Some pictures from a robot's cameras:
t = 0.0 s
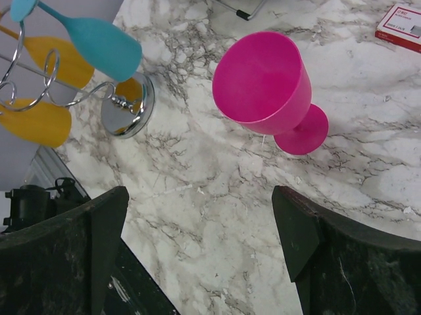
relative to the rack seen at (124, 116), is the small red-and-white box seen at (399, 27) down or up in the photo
up
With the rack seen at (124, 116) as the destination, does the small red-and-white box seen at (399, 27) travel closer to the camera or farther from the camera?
farther
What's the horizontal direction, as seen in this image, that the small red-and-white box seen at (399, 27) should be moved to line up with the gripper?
left
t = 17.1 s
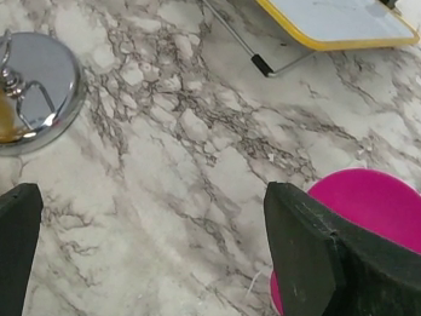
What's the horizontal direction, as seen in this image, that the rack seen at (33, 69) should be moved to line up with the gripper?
right
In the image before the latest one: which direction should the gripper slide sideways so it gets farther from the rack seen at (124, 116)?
right
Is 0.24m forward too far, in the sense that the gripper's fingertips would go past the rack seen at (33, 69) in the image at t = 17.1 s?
no
